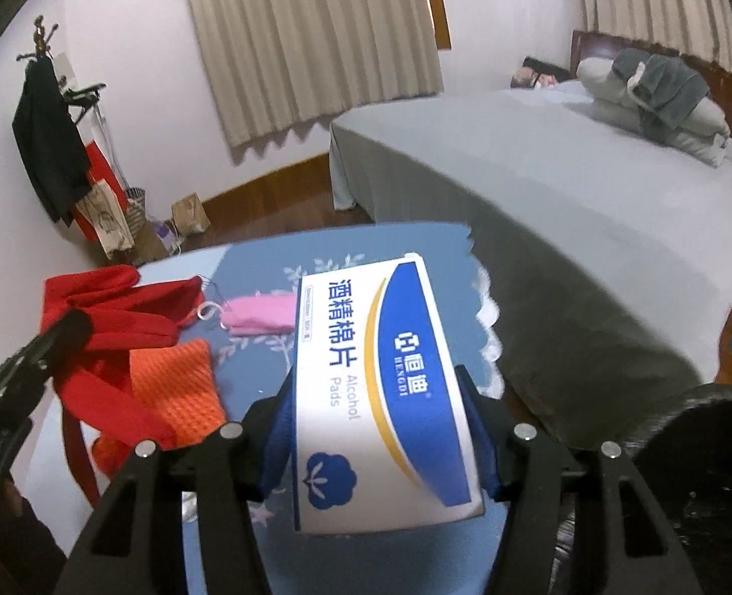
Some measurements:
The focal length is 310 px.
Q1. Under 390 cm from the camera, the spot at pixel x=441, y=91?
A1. Yes.

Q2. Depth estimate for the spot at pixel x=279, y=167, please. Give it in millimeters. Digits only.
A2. 1921

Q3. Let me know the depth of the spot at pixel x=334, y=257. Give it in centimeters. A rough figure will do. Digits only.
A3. 35

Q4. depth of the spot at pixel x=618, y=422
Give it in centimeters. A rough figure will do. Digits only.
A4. 33

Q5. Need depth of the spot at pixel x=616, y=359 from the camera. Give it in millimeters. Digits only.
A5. 319

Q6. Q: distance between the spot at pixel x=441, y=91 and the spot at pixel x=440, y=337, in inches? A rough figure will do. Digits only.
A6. 92

